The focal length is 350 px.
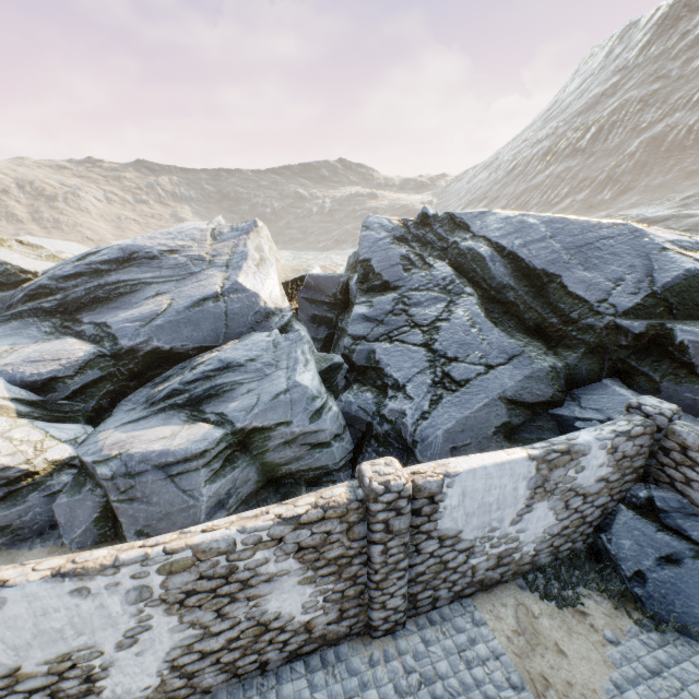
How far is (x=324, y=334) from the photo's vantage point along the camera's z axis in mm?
16703

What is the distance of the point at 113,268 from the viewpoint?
52.0 ft

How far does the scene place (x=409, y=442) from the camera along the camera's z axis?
29.5 feet

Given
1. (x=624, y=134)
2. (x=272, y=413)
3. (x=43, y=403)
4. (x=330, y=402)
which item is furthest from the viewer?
(x=624, y=134)

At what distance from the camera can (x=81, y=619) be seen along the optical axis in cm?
443

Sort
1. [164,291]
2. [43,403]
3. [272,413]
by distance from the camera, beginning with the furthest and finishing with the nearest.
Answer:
[164,291], [43,403], [272,413]

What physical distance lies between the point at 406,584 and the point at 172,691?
3879 millimetres

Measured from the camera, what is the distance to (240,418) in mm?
8453

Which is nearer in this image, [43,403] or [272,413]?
[272,413]

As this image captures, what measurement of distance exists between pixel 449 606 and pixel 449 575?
79cm

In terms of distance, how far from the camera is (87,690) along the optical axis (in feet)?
15.7

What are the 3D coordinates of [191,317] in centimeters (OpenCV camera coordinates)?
(-558, -114, 1236)

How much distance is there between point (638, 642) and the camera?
5977 millimetres

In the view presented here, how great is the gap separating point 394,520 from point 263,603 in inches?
91.7

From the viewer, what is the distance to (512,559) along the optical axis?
6844 millimetres

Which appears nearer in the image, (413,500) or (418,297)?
(413,500)

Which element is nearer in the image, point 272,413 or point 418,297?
point 272,413

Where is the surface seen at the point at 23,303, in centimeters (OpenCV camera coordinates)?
(-1452, -207, 1556)

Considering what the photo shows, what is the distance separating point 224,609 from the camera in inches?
200

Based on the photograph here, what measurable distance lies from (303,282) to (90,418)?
10878 millimetres

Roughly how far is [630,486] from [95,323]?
16790 millimetres

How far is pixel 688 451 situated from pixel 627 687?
4.07m

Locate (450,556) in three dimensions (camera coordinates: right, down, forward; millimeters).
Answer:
(1802, 3692, 6234)
